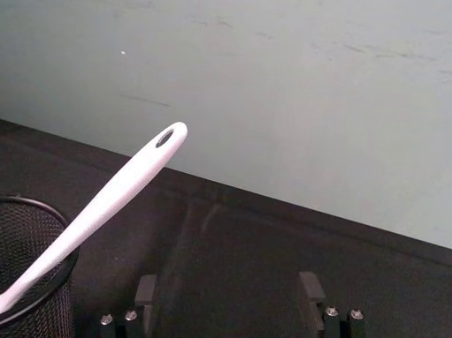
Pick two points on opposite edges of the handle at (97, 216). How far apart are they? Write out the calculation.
Actual size ≈ 1.1 cm
Endpoints: (87, 206), (104, 223)
Size in pixels = √((104 − 87)² + (223 − 206)²) = 24 px
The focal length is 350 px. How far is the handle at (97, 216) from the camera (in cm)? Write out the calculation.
Distance from the camera = focal length × actual size ÷ size in pixels = 350 × 1.1 ÷ 24 = 16.0 cm
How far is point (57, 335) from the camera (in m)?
0.183
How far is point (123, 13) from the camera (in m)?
0.667
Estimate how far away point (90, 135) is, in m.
0.823
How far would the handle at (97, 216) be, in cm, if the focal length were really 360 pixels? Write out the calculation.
Distance from the camera = focal length × actual size ÷ size in pixels = 360 × 1.1 ÷ 24 = 16.5 cm
